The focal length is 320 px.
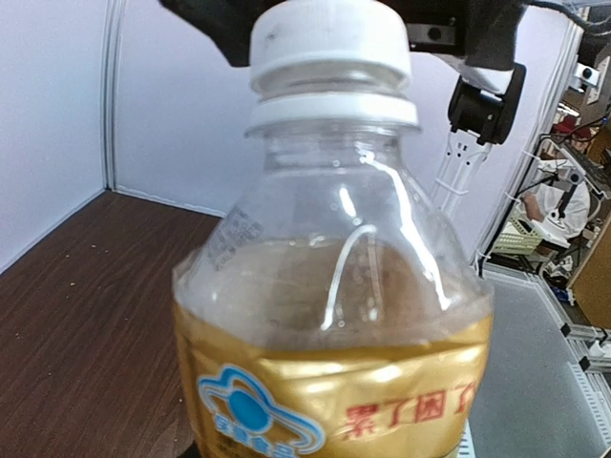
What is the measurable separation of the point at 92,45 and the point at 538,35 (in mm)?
991

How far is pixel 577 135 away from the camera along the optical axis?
0.539 meters

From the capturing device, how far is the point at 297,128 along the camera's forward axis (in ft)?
0.205

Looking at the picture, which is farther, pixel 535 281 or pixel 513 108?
pixel 535 281

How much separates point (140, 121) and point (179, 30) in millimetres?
241

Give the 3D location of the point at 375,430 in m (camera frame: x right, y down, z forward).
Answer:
(0.011, 0.034, 0.049)

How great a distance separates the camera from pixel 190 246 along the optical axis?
0.606m

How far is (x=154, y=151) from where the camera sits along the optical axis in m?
0.708

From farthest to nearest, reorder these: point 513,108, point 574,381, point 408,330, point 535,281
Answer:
point 535,281, point 574,381, point 513,108, point 408,330

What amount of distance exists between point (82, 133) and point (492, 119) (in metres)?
0.825

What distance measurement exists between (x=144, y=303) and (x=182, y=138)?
1.352 ft

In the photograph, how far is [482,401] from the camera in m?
0.425

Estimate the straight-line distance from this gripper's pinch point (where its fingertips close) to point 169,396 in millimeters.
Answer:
341

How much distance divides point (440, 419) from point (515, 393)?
0.561 m

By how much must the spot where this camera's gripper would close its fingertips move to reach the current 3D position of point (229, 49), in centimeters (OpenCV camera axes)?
(-3.0, -11.8, 0.2)

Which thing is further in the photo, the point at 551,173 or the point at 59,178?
the point at 551,173

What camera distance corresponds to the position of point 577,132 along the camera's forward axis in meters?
0.533

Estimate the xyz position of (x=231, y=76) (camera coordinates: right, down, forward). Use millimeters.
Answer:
(-175, -344, 608)

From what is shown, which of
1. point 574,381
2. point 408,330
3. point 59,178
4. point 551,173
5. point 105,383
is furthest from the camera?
point 551,173

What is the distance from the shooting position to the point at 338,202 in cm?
6.1

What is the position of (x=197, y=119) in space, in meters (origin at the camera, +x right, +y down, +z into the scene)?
(-0.265, -0.270, 0.662)

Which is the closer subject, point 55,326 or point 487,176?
point 55,326

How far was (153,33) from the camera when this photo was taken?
1.850 ft

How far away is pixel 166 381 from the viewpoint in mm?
359

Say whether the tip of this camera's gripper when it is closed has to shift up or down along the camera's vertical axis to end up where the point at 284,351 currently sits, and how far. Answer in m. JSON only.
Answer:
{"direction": "up", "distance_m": 0.034}

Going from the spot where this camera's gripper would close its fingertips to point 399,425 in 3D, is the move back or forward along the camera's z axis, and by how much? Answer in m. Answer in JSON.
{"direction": "back", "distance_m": 0.042}

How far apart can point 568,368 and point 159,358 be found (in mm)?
783
